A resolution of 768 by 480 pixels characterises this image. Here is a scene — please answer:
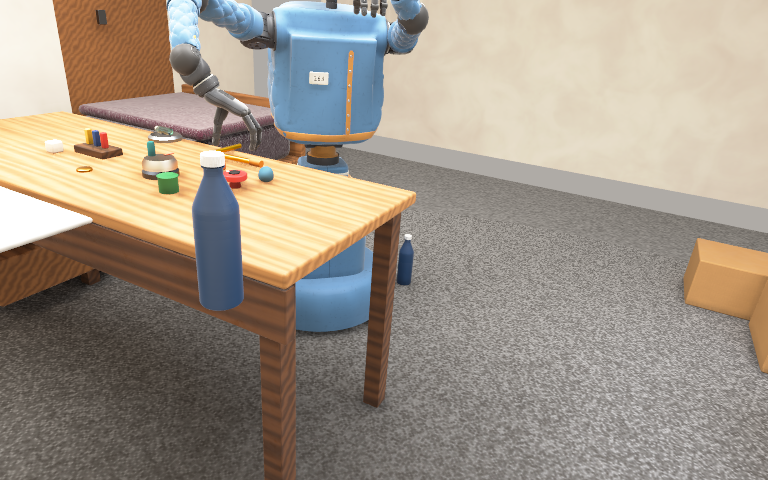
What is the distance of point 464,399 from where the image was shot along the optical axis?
69.40 inches

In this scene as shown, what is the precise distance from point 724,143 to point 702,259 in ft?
6.94

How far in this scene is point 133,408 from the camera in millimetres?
1618

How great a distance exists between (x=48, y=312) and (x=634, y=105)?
421.2cm

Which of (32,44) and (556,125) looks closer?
(32,44)

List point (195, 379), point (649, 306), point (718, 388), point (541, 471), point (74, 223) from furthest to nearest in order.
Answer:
point (649, 306)
point (718, 388)
point (195, 379)
point (541, 471)
point (74, 223)

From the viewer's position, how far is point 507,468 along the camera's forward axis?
1.50 metres

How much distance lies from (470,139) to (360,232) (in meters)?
3.93

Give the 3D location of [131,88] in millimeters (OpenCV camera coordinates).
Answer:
(-1672, -1003, 3400)

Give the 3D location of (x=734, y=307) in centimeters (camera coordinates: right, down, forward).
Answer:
(163.3, 31.4, 239.2)

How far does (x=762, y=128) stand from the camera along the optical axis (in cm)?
382.7

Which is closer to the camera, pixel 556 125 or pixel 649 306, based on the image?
pixel 649 306

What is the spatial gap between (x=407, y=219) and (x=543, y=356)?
1444 millimetres

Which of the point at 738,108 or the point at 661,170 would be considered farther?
the point at 661,170

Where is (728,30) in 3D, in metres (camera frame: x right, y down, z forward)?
(2.500, -1.520, 3.727)

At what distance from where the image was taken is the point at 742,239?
3340 mm

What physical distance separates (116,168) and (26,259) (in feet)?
2.65

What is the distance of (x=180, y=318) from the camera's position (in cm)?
208.5

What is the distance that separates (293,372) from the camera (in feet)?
3.71

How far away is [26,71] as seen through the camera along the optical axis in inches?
110.68

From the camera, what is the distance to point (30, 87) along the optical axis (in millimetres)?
2849

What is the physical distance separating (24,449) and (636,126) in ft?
14.46

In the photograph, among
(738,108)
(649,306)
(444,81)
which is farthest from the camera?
(444,81)
